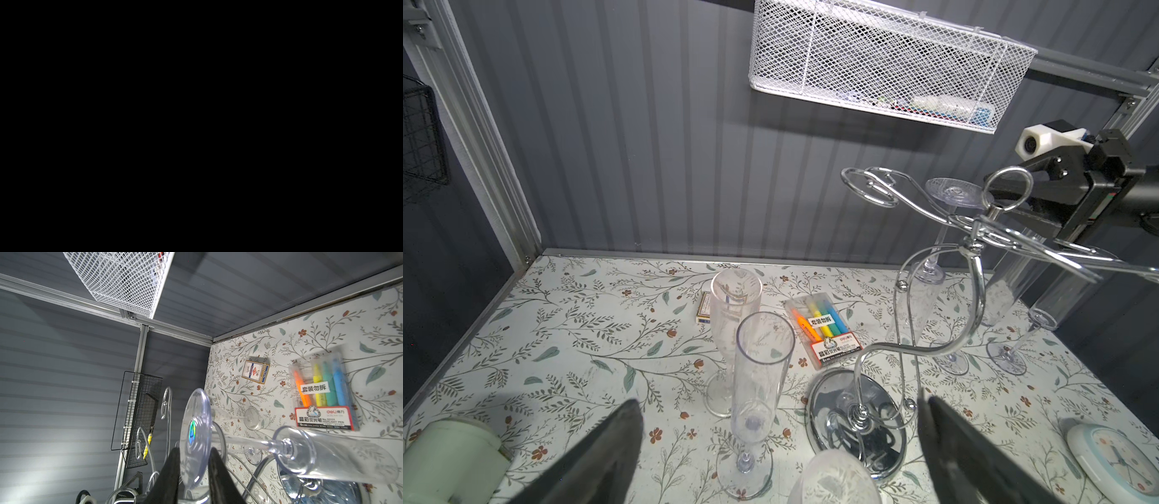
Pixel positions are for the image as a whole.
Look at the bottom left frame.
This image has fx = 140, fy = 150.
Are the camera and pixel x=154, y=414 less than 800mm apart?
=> Yes.
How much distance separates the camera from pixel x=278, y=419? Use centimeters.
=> Approximately 37.5cm.
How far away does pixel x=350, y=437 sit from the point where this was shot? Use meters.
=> Approximately 0.248m.
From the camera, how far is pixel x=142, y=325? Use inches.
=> Approximately 28.0in.
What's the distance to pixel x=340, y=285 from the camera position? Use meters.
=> Approximately 0.305m.
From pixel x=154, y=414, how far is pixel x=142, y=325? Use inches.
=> Approximately 16.4in.
